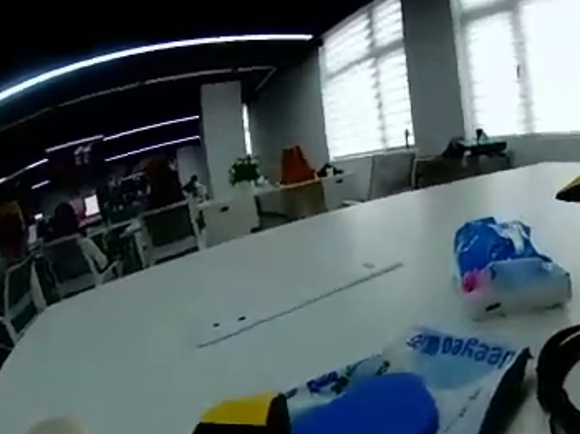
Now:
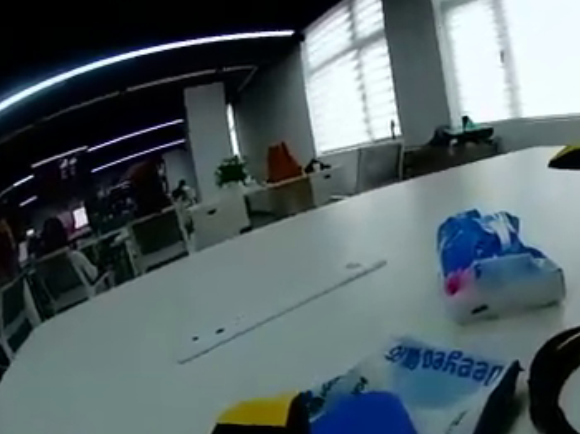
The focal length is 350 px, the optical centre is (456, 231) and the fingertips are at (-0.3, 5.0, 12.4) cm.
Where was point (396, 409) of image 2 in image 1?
[419, 388]
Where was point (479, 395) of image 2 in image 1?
[493, 376]
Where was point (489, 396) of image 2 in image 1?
[502, 377]
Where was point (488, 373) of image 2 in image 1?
[501, 357]
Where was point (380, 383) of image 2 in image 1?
[402, 366]
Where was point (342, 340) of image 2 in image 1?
[363, 329]
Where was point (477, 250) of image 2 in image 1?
[492, 254]
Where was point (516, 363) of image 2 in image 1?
[526, 350]
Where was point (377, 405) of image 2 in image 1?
[399, 383]
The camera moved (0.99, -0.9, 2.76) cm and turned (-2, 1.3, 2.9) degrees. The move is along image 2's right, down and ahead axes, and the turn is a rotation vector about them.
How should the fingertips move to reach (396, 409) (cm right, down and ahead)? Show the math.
Match in image 1: (419, 388)
Lens distortion: too large to triangulate
Estimated depth ≈ 17.1 cm
Right of the camera ≈ -3.3 cm
Down from the camera ≈ 9.8 cm
Offset = (right, down, depth) - fingertips = (-3.3, 9.8, 17.1) - (-0.3, 5.0, 12.4) = (-3.0, 4.8, 4.7) cm
Is that point where the fingertips would close? no
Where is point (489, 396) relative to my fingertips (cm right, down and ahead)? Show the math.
Match in image 1: (502, 377)
Lens distortion: too large to triangulate
Estimated depth ≈ 16.3 cm
Right of the camera ≈ 1.7 cm
Down from the camera ≈ 8.4 cm
Offset = (right, down, depth) - fingertips = (1.7, 8.4, 16.3) - (-0.3, 5.0, 12.4) = (2.0, 3.4, 3.9) cm
Is that point where the fingertips would close? no
